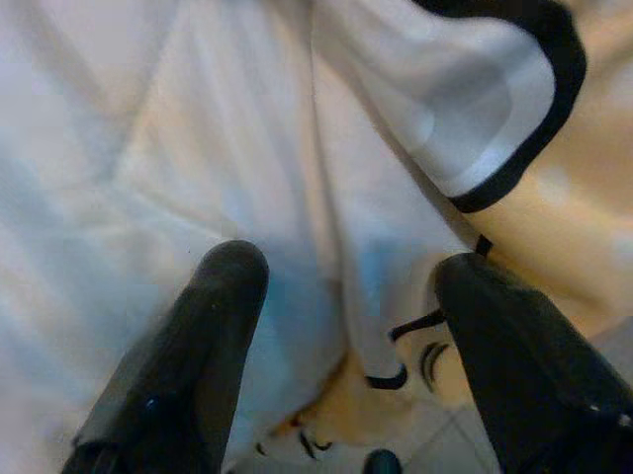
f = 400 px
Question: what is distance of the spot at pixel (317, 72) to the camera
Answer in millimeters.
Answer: Around 87 mm.

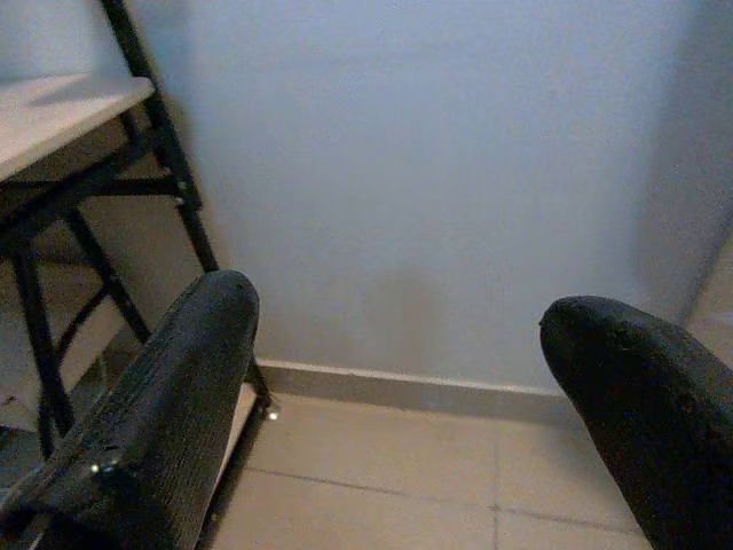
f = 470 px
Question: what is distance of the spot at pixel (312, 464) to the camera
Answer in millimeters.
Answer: Around 892 mm.

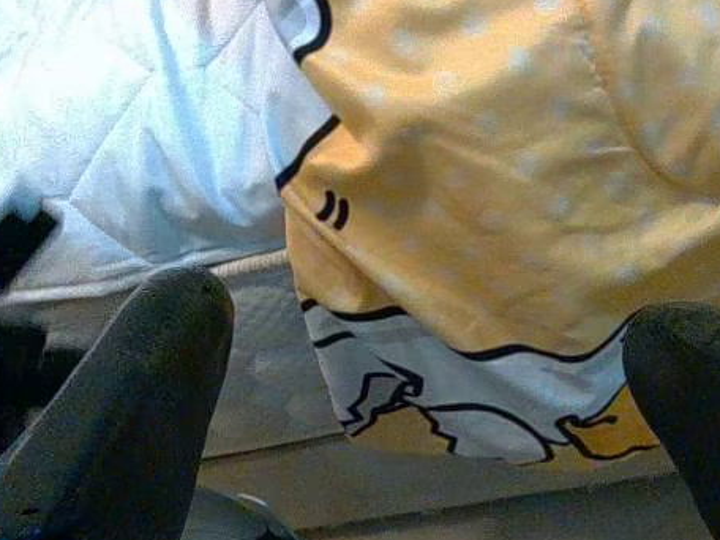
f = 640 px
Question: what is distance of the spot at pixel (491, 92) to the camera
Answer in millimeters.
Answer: Around 259 mm.

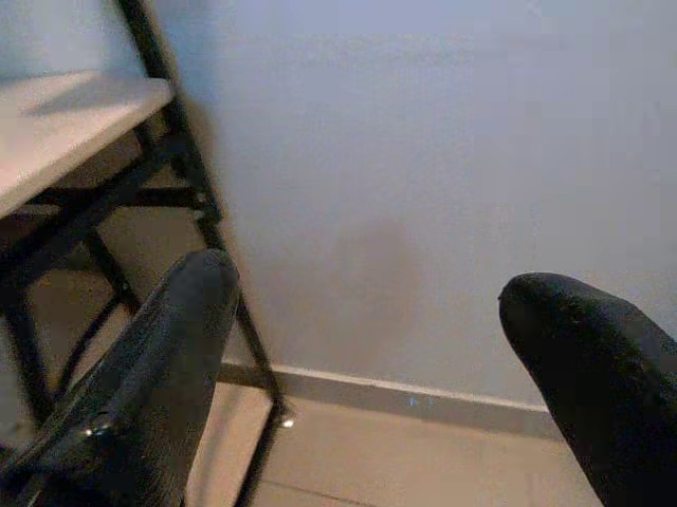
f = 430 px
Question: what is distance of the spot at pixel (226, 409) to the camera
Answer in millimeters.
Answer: Around 866 mm.

